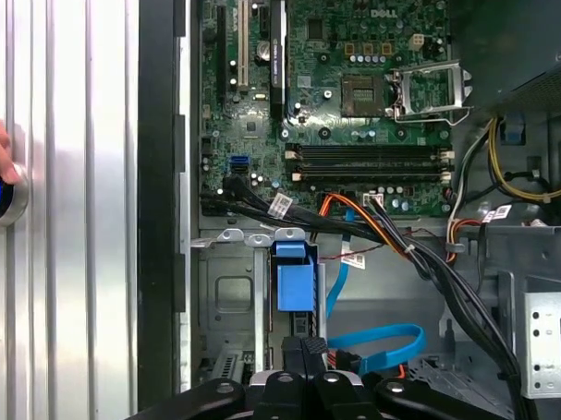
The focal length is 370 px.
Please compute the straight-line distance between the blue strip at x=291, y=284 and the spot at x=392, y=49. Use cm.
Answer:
27.3 cm
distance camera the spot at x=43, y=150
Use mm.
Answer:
366 mm
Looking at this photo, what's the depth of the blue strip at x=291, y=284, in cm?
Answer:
21.0 cm
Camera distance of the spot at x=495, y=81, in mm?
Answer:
301 mm
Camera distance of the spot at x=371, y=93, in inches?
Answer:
14.2 in
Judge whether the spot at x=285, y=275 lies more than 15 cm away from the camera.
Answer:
yes
